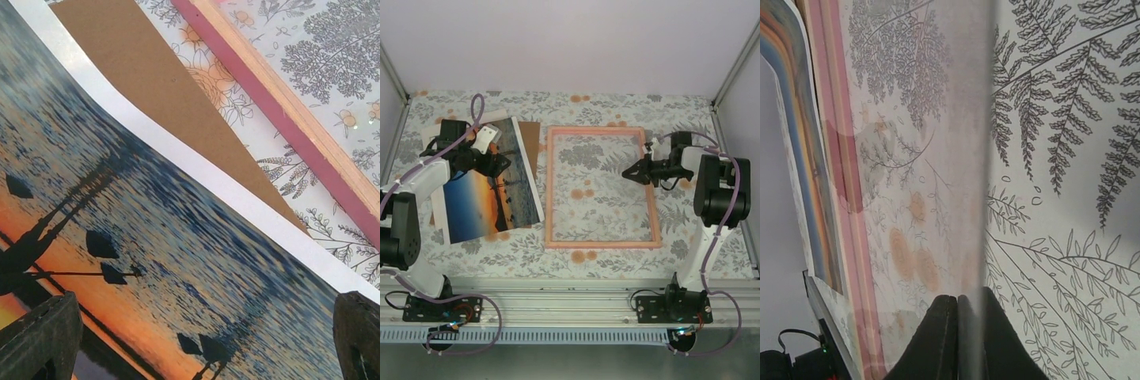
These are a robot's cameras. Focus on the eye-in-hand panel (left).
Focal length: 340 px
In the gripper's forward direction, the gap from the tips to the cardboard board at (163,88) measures 17.4 cm.
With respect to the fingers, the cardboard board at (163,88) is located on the left.
